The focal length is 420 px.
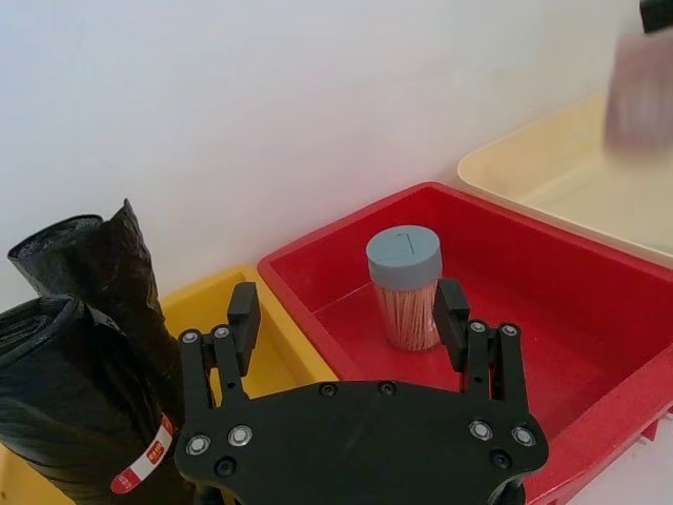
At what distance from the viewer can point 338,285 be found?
0.383 metres

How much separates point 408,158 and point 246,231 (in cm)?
16.7

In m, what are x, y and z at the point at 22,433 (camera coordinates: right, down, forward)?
(-0.109, 0.063, 0.143)

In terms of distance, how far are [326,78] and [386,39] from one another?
0.204 feet

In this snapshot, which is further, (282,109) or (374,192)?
(374,192)

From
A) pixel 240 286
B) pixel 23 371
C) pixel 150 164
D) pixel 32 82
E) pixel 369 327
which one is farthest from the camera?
pixel 369 327

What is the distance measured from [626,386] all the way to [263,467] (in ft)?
0.549

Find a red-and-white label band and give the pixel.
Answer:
(145, 469)

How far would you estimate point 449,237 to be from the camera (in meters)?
0.393

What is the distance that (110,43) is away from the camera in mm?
258

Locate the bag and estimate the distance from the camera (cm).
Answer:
(58,411), 14.4 cm

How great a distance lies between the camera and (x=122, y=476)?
167 millimetres

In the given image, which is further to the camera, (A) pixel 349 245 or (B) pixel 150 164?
(A) pixel 349 245

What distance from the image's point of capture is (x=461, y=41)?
0.373 meters

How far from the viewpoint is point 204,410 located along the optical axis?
125mm

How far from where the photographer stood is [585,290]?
27.5 centimetres

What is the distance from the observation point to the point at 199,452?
101 millimetres

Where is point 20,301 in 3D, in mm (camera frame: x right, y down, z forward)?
(-227, 34, 295)

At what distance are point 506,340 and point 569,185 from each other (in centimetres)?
40.1
